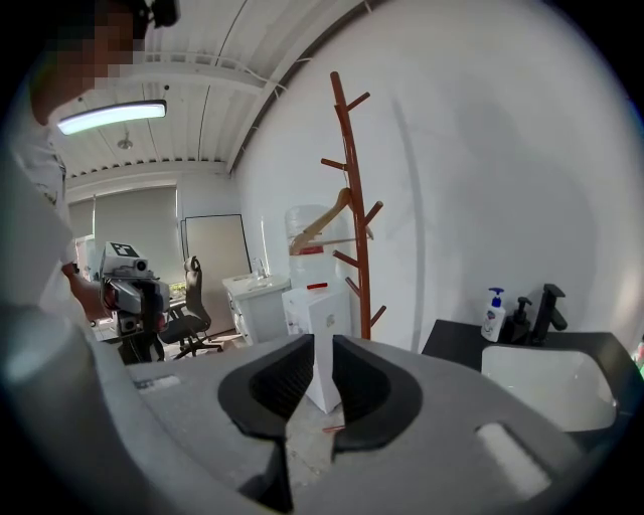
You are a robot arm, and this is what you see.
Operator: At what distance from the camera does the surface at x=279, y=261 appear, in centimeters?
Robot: I'd say 148.2 cm.
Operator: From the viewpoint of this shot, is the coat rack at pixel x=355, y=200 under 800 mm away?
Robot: yes
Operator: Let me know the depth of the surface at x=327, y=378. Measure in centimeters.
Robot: Close to 73.0 cm.
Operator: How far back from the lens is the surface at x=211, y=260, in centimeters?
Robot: I'd say 201.1 cm.
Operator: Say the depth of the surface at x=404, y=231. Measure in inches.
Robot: Close to 22.8 in.
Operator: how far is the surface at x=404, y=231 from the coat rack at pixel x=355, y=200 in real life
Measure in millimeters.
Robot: Roughly 306 mm.
